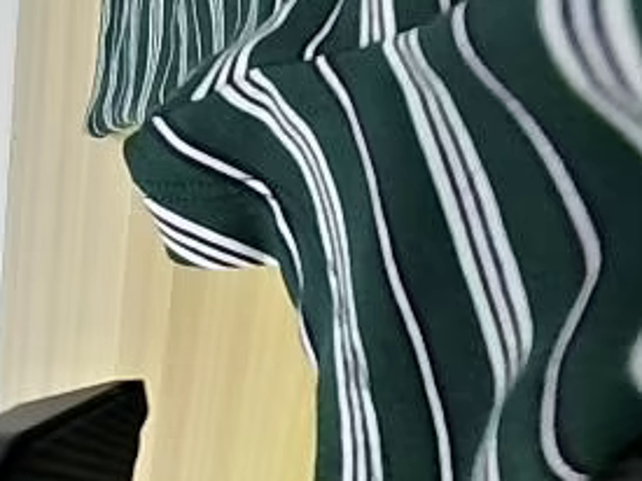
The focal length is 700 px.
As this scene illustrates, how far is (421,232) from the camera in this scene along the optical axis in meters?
0.09

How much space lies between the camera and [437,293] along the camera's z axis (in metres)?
0.09

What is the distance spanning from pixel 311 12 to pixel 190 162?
1.51 inches

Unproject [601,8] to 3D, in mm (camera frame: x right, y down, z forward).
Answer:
(30, -24, 78)

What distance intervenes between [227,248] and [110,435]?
0.07 meters

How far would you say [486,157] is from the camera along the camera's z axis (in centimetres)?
8.4

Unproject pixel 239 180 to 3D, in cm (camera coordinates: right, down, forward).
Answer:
(-1.7, -1.2, 14.5)

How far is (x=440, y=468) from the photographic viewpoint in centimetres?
9.1

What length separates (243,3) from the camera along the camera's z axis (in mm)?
193

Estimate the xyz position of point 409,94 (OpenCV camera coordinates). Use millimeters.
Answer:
(12, -19, 94)

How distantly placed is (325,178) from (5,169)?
63.0 centimetres

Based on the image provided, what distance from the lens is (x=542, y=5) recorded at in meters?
0.08

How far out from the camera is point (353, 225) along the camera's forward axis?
10.3cm

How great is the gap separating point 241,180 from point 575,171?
81 millimetres

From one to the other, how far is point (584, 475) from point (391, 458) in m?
0.03

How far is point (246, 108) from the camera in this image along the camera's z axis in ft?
0.45

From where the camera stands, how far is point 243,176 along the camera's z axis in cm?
14.4
